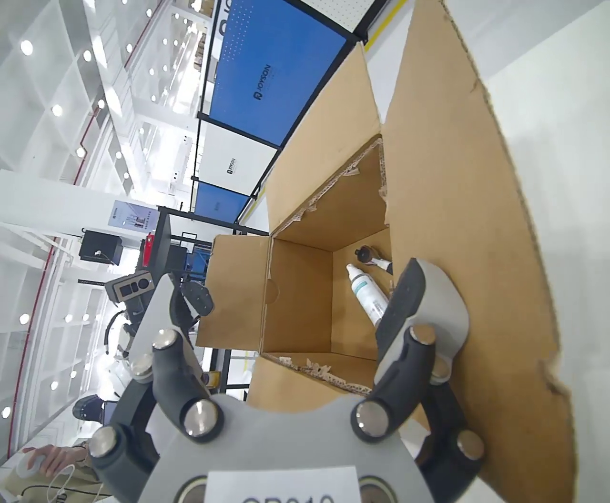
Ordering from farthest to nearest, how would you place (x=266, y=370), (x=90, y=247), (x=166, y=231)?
(x=90, y=247) > (x=166, y=231) > (x=266, y=370)

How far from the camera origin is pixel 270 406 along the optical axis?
0.301 metres

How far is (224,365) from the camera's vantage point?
0.881 meters

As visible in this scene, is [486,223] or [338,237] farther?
[338,237]

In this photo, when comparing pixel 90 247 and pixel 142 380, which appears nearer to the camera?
pixel 142 380

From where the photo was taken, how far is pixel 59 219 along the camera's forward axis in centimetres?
256.4

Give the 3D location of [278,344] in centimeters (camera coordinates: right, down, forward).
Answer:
(-3.7, 17.3, 42.7)

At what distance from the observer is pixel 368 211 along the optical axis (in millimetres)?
353

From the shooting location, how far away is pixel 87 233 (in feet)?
8.865

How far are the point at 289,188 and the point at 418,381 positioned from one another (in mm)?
364

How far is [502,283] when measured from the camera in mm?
76

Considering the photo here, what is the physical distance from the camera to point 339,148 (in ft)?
0.912

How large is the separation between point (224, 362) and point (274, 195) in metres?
0.721

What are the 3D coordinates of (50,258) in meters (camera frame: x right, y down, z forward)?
(-4.258, 0.124, 3.774)

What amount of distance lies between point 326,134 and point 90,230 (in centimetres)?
350.4

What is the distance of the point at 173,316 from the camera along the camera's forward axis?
0.291 ft

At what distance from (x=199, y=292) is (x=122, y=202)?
3244mm

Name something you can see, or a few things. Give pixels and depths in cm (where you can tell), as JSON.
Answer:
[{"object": "box", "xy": [452, 156]}, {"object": "bottle", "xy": [369, 290], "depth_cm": 37.3}]
